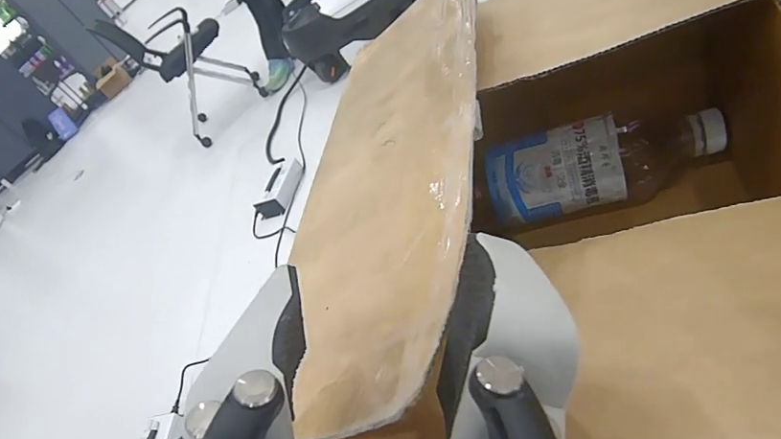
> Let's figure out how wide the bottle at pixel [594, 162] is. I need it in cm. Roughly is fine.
Somewhere near 6 centimetres.
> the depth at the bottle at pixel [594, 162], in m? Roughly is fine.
0.31 metres, roughly.
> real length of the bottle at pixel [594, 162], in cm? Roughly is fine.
Somewhere around 16 centimetres.
